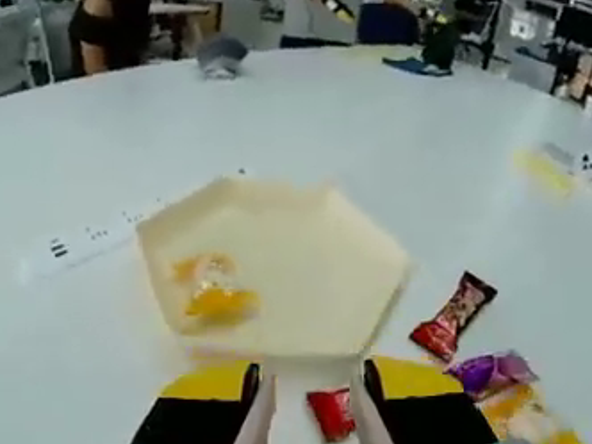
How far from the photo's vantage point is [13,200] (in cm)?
33.4

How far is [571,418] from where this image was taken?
0.199m

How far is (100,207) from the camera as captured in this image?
351mm

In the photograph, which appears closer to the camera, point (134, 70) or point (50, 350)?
point (50, 350)

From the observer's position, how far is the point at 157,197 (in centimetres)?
38.2

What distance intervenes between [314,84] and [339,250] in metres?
0.602

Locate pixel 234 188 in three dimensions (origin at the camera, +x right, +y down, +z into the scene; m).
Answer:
(-0.060, -0.033, 0.367)

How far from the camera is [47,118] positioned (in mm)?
523

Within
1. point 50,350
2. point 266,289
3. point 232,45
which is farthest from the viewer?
point 232,45

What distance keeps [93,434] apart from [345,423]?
14.8cm

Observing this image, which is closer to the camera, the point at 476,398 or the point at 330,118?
the point at 476,398

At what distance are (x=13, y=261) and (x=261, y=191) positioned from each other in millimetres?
251

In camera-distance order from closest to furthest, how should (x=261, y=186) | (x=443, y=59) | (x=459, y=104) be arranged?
1. (x=261, y=186)
2. (x=459, y=104)
3. (x=443, y=59)

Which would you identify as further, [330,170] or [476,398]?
[330,170]

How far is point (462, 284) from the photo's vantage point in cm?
30.4

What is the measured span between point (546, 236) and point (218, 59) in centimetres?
71.7

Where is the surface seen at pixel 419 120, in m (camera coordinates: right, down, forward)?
(0.249, -0.200, 0.709)

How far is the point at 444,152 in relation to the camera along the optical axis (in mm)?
581

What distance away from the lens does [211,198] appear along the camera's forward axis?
0.351 metres

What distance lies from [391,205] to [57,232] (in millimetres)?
355

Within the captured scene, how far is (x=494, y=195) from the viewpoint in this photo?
1.568 feet

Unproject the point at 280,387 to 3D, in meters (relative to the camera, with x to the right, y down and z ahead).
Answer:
(-0.010, 0.106, 0.225)

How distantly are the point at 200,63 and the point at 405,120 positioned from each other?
464mm
